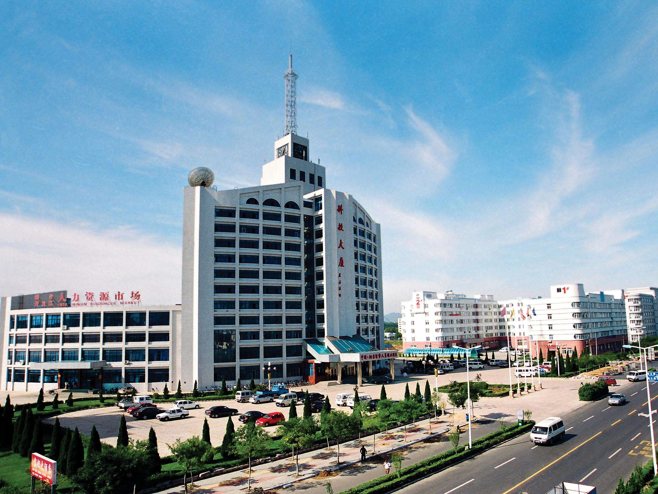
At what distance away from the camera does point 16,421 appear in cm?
5300

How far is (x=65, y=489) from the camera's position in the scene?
36.0 meters

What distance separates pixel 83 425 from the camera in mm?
57968

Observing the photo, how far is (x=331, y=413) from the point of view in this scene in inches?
1641

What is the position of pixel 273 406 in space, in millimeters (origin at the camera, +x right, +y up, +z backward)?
(-8212, -23703, -69644)

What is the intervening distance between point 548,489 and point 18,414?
68894mm

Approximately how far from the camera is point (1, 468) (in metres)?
42.6

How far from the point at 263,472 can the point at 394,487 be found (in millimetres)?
11609

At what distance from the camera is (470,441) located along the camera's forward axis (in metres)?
42.4

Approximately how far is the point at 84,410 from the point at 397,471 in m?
53.5

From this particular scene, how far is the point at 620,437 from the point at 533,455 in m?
12.3

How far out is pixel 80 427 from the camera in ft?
186

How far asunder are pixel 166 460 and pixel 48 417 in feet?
106

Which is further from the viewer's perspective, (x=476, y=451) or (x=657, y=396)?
(x=657, y=396)

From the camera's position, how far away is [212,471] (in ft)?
128

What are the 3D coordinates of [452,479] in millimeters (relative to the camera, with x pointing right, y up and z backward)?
(9499, -17804, -35434)

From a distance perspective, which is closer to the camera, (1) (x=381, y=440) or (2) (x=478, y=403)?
(1) (x=381, y=440)

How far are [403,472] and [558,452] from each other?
15928 millimetres

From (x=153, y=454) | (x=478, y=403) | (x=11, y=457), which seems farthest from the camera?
(x=478, y=403)

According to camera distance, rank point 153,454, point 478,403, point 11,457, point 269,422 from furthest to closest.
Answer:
point 478,403
point 269,422
point 11,457
point 153,454

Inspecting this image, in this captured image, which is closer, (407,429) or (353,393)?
(407,429)

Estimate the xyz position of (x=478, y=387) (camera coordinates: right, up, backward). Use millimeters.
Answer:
(20949, -19809, -64888)

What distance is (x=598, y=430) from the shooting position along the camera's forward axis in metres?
48.4
